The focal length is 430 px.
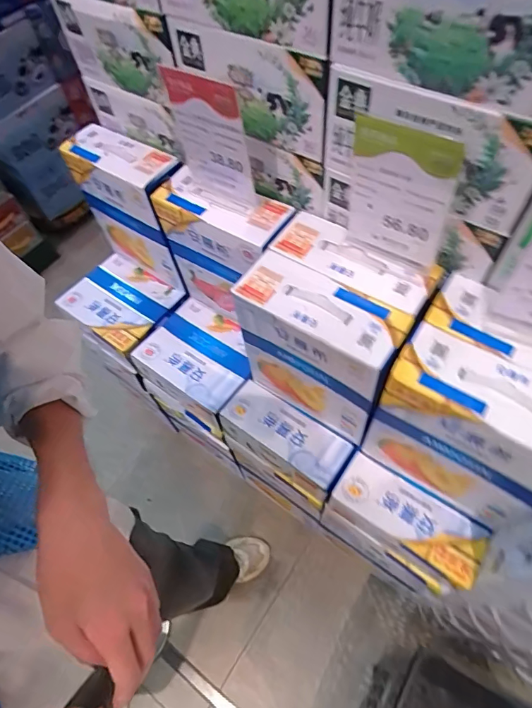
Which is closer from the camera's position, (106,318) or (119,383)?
(106,318)

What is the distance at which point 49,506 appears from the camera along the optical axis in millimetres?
326

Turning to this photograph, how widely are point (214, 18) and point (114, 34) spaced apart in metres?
0.249

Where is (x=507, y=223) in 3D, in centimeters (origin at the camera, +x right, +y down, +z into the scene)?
(31.5, -17.1, 56.0)

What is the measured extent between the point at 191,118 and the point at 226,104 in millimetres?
95

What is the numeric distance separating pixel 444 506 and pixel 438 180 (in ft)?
1.913

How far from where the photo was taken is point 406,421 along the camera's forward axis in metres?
0.663

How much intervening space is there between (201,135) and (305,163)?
179 millimetres

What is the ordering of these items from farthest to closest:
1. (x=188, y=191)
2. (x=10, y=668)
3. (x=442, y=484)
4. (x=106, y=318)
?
1. (x=106, y=318)
2. (x=188, y=191)
3. (x=442, y=484)
4. (x=10, y=668)

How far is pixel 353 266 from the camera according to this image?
0.692 m

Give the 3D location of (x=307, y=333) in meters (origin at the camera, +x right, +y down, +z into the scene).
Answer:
(0.063, -0.031, 0.641)

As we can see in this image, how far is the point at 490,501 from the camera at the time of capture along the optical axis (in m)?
0.695

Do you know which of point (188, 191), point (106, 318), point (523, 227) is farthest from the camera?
point (106, 318)

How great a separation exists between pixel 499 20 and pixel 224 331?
0.772m

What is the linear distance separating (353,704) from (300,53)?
4.582ft

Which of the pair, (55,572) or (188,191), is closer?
(55,572)

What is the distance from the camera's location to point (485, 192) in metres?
0.550

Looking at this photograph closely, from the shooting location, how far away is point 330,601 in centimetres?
119.3

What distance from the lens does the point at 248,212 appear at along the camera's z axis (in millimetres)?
774

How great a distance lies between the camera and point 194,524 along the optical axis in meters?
1.310

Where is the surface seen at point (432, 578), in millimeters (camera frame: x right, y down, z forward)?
(312, 420, 805)

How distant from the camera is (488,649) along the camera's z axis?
1.040 meters

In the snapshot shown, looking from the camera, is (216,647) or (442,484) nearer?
(442,484)
